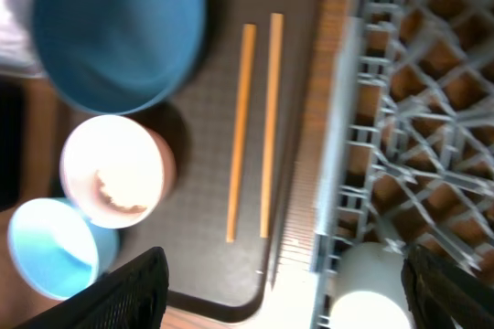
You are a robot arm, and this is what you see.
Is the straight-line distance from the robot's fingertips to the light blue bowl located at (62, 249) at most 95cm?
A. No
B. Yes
B
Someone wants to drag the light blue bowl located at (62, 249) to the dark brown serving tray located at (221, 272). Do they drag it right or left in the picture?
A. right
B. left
A
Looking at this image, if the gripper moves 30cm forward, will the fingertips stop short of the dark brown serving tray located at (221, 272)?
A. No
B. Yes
A
